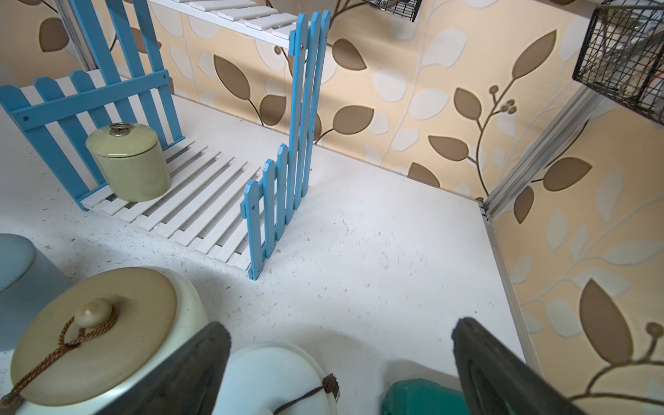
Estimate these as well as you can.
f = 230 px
1. how far ahead along the gripper direction is the yellow-green tea canister @ (129, 161)
Tell me briefly.
Around 24.9 cm forward.
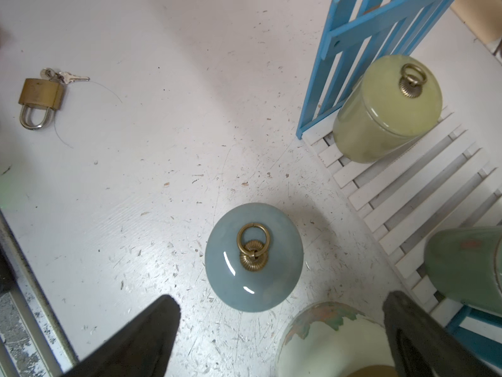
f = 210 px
2. how far ahead along the gripper direction is the yellow-green canister @ (387, 108)
Tell me briefly.
Around 13.6 cm forward.
